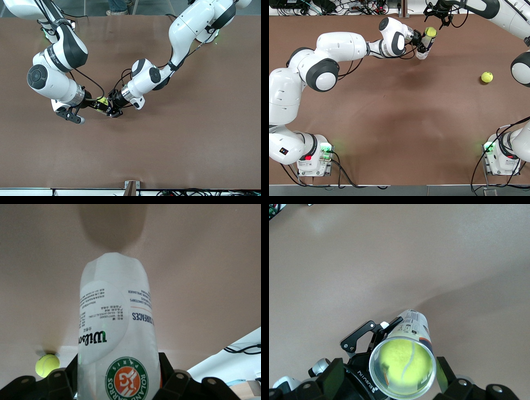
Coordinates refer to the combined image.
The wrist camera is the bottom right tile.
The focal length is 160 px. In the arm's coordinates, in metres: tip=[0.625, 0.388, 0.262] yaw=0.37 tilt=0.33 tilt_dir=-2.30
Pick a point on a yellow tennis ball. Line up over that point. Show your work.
Yellow tennis ball: at (406, 365)
Spot straight below the gripper: (394, 353)
Error right in the image ≈ 0.014 m
Error up in the image ≈ -0.013 m
Image right, in the arm's axes = (cos(yaw), sin(yaw)) = (cos(0.37), sin(0.37)) = (0.932, 0.362)
Image up, in the arm's axes = (-sin(yaw), cos(yaw)) = (-0.362, 0.932)
Move = error right × image right + error up × image up = 0.014 × (0.932, 0.362) + (-0.013) × (-0.362, 0.932) = (0.018, -0.007) m
Target = tip + move = (0.625, 0.388) + (0.018, -0.007) = (0.643, 0.381) m
Length of the move = √(0.018² + (-0.007)²) = 0.019 m
Already lined up (within 0.02 m)? 0.019 < 0.02, so yes
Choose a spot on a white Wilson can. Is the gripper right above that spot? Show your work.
White Wilson can: at (417, 324)
Spot straight below the gripper: (394, 353)
Error right in the image ≈ 0.018 m
Error up in the image ≈ 0.017 m
Image right, in the arm's axes = (cos(yaw), sin(yaw)) = (cos(0.37), sin(0.37)) = (0.932, 0.362)
Image up, in the arm's axes = (-sin(yaw), cos(yaw)) = (-0.362, 0.932)
Move = error right × image right + error up × image up = 0.018 × (0.932, 0.362) + 0.017 × (-0.362, 0.932) = (0.011, 0.022) m
Target = tip + move = (0.625, 0.388) + (0.011, 0.022) = (0.636, 0.410) m
Length of the move = √(0.011² + 0.022²) = 0.025 m
Lined up (within 0.02 m)? 0.025 ≥ 0.02, so no
